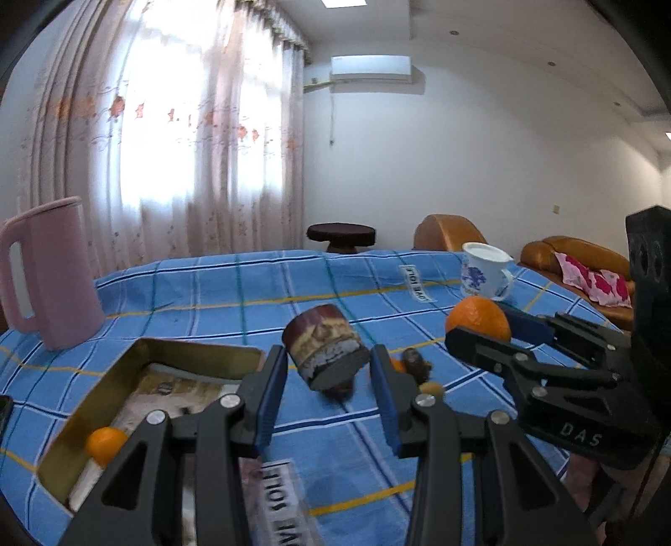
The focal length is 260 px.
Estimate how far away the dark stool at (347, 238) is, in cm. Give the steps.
True span ≈ 58.0 cm
Edge pixels: (306, 235), (375, 241)
Apparent span = √((375 − 306)² + (241 − 235)²) = 69 px
Depth = focal length × true span ÷ apparent span = 260 × 58.0 ÷ 69 = 218.6 cm
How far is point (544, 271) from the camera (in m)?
1.745
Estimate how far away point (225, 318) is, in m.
0.347
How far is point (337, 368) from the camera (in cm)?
10.4
